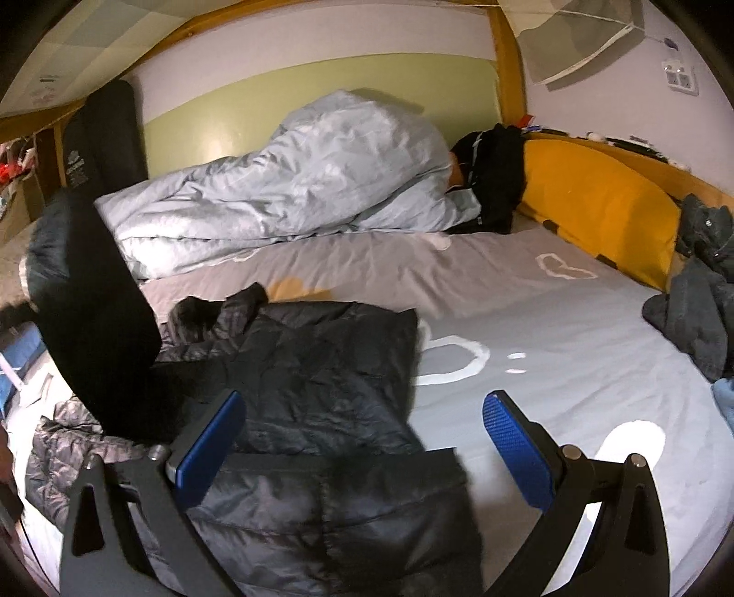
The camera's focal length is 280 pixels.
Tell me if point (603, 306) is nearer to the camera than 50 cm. Yes
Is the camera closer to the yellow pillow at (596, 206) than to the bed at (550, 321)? No
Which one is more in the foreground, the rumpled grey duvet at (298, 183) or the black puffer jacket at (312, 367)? black puffer jacket
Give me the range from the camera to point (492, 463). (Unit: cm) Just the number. 18.7
